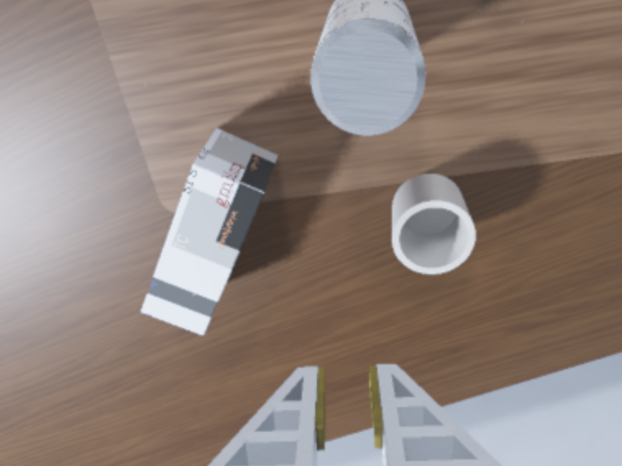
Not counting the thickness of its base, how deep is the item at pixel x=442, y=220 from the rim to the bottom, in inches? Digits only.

1.8

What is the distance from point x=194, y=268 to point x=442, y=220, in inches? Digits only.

7.2

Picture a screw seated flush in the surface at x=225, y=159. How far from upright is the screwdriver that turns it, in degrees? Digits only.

90

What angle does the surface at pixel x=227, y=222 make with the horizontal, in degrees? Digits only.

0

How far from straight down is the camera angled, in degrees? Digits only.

28

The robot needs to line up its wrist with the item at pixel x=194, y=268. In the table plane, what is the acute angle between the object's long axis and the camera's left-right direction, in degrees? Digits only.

67

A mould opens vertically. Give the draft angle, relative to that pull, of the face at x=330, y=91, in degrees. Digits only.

89

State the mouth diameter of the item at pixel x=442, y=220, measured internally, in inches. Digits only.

1.8

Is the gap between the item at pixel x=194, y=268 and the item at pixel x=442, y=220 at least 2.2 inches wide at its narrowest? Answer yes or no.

yes

